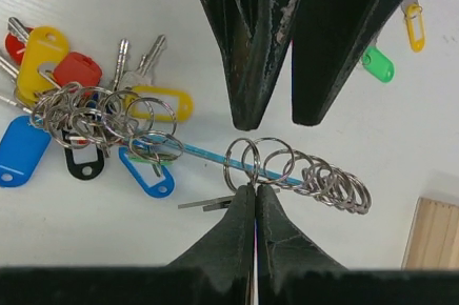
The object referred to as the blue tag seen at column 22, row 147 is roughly 0.039 meters long.
